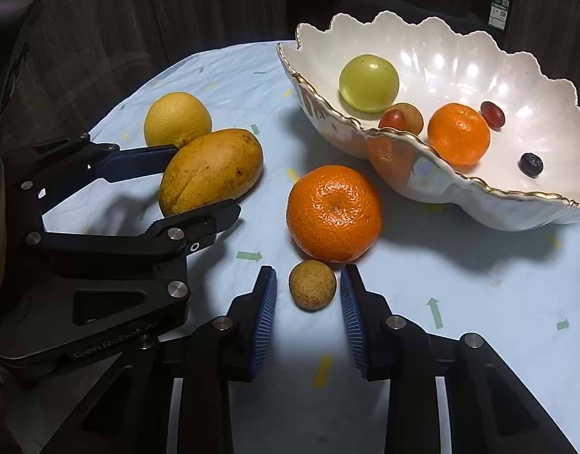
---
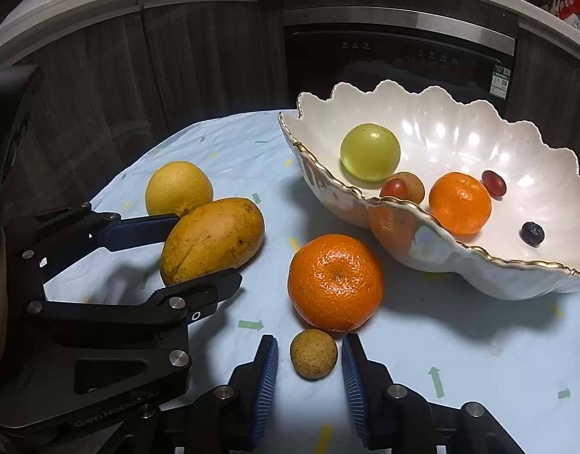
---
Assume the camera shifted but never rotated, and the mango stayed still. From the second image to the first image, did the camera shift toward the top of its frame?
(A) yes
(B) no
(B)
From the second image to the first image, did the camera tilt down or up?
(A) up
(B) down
(B)
